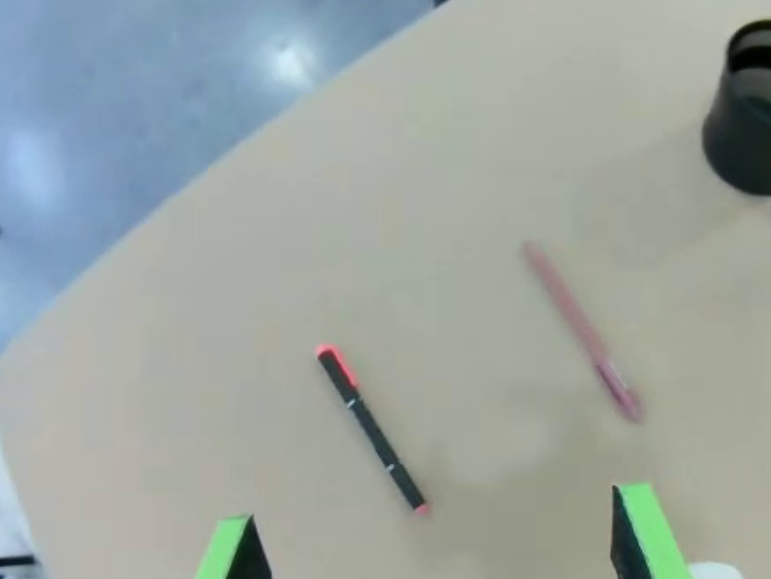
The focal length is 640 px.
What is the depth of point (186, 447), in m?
0.47
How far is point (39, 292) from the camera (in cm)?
175.1
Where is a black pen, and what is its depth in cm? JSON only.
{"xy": [373, 431], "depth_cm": 42.9}
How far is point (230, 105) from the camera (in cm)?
168.4
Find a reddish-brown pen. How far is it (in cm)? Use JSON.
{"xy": [583, 332], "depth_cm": 41.7}
